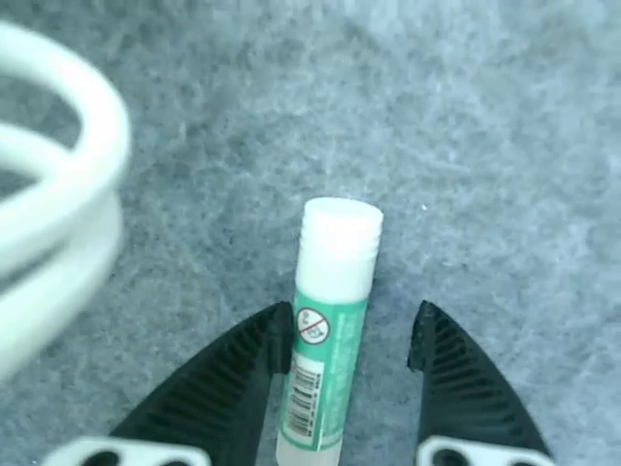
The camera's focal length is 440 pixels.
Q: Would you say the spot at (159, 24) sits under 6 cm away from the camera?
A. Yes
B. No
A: B.
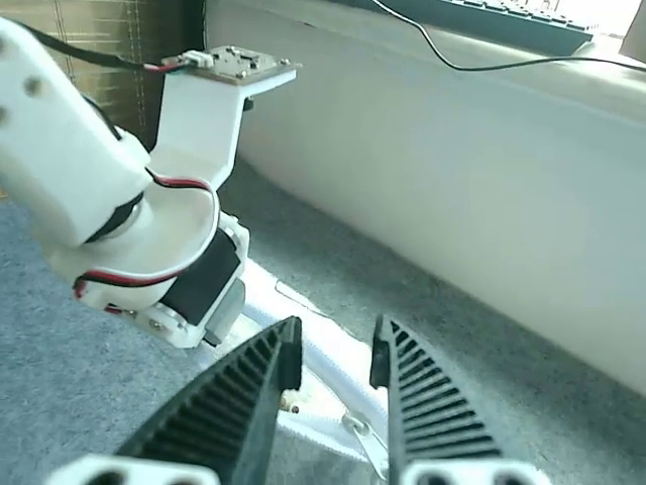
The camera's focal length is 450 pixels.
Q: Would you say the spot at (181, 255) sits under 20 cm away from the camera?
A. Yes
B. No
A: A.
